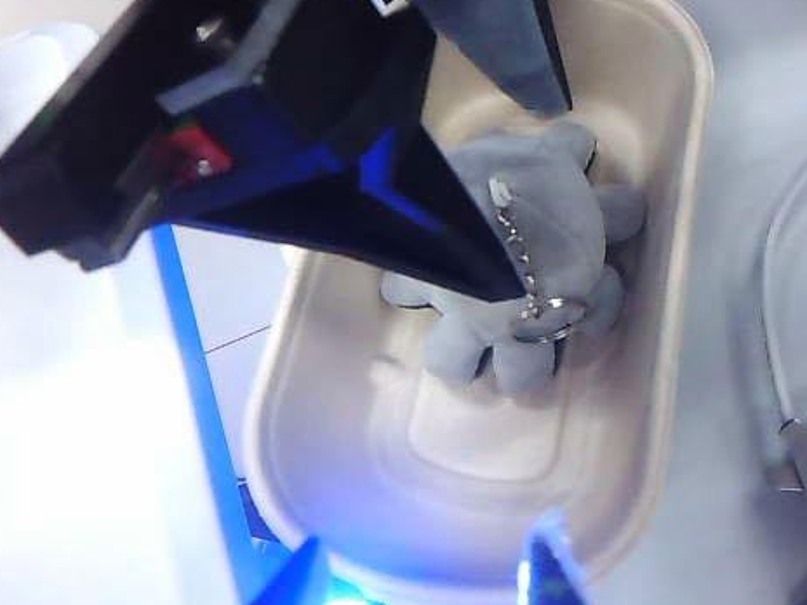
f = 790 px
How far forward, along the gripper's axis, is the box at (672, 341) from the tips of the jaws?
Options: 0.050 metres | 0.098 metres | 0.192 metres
0.098 metres

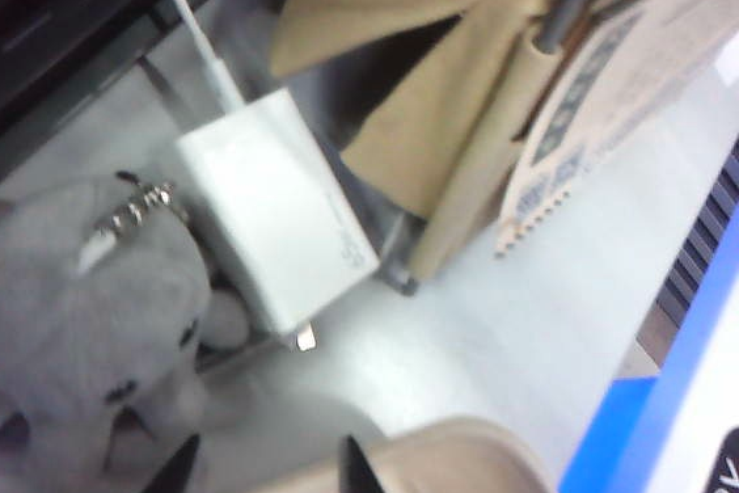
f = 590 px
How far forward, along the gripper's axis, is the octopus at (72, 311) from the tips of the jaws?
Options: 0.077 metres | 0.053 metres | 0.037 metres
0.037 metres

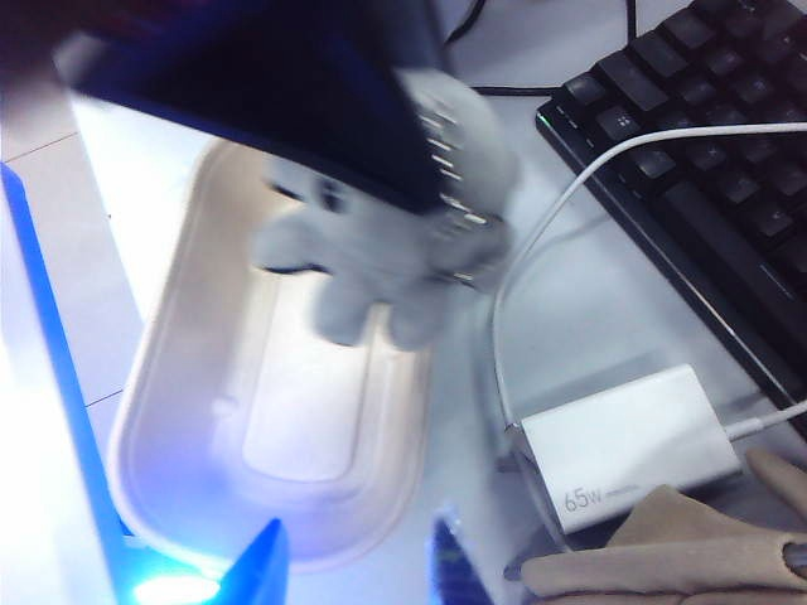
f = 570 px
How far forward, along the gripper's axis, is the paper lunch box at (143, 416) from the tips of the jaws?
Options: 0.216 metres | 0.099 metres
0.099 metres

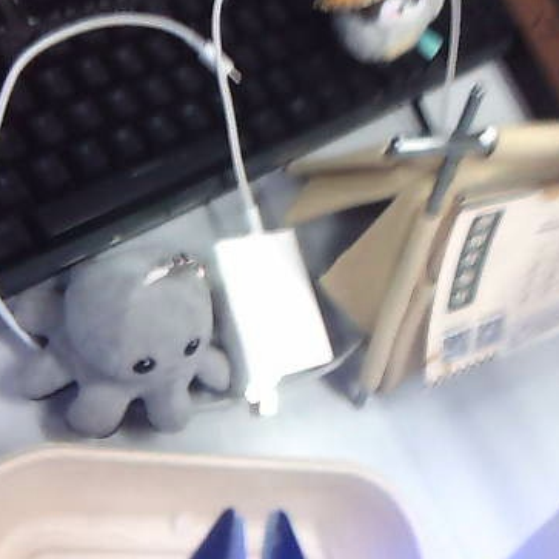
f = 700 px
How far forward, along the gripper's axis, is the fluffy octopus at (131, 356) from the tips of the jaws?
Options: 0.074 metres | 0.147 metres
0.147 metres

